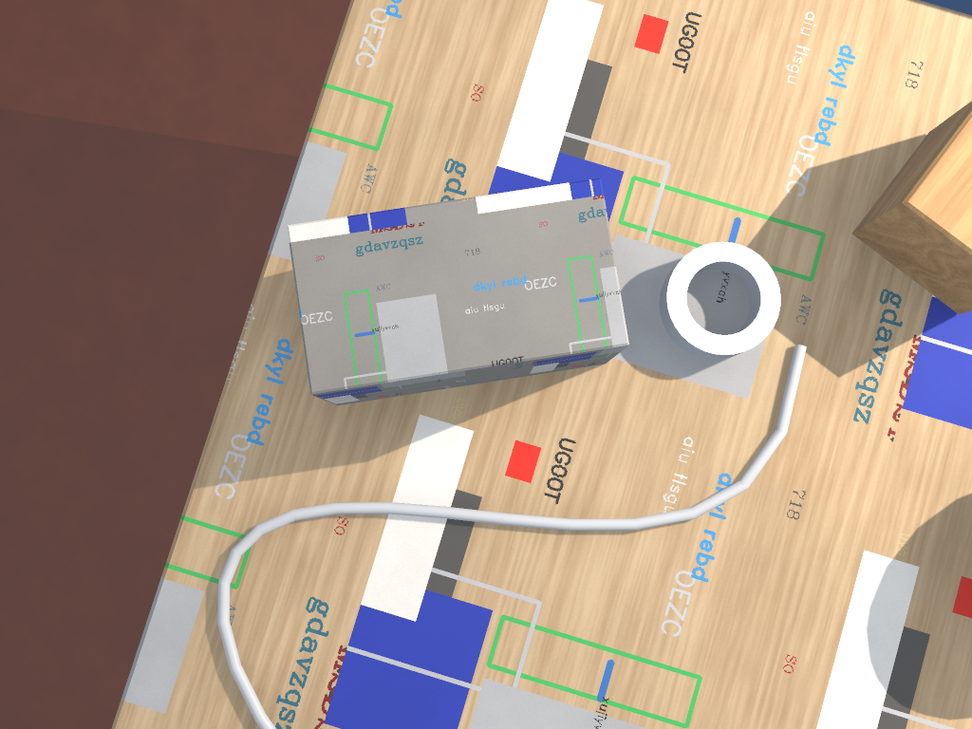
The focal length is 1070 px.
camera range to pixel [771, 271] ... 18.1 in
pixel [963, 249] range from camera ... 16.6 in
the box at pixel [457, 292] to pixel [963, 249] straight line ... 7.9 in
lens-to-pixel [561, 302] distance ... 15.7 in
farther target (pixel [383, 276], pixel [448, 508]) ... pixel [448, 508]
